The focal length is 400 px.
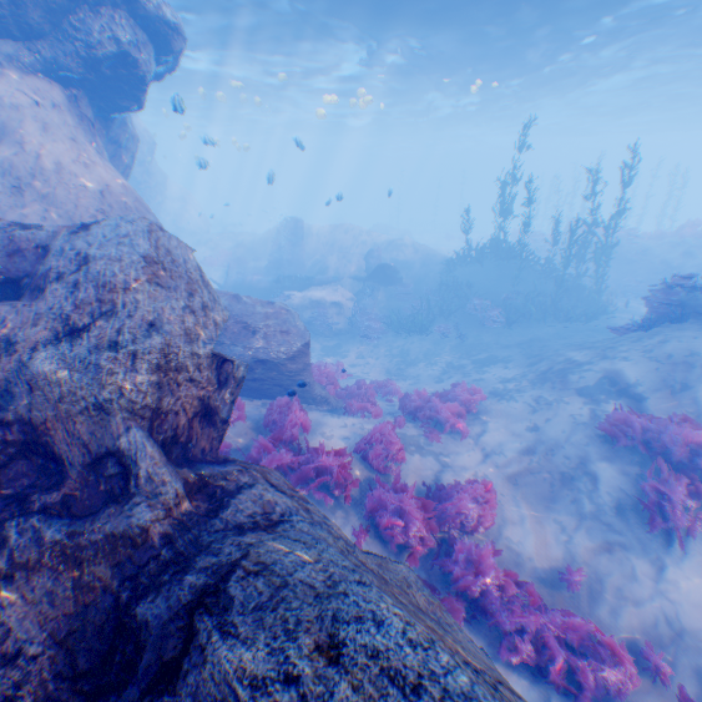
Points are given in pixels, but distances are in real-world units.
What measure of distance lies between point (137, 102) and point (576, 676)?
52.0 feet

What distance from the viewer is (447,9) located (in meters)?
16.9

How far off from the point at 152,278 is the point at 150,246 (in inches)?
29.1

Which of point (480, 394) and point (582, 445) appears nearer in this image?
point (582, 445)

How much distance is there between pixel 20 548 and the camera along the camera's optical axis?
11.1 feet

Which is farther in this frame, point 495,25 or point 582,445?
point 495,25

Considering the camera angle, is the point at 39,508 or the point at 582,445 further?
the point at 582,445

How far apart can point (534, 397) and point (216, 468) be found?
374 inches

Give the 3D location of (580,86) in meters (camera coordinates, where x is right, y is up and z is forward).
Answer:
(17.09, 19.61, 29.33)

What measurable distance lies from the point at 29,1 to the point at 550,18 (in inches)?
762

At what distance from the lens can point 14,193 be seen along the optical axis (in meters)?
8.93

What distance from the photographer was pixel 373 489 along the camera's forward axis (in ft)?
23.1

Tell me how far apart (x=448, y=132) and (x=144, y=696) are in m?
63.3

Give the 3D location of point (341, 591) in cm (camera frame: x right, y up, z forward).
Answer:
(-6, -156, 257)

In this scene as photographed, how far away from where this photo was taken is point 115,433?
13.4 feet

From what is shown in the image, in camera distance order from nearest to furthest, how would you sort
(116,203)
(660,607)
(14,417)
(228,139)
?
(14,417) → (660,607) → (116,203) → (228,139)

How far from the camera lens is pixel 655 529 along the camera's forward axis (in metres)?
7.15

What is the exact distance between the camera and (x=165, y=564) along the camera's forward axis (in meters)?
3.26

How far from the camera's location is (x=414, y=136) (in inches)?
2336

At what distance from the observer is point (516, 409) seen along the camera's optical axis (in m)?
11.1

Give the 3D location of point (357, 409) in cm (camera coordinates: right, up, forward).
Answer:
(19, -163, 1100)

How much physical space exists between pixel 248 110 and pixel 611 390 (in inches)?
1659

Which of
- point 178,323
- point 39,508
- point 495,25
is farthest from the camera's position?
point 495,25
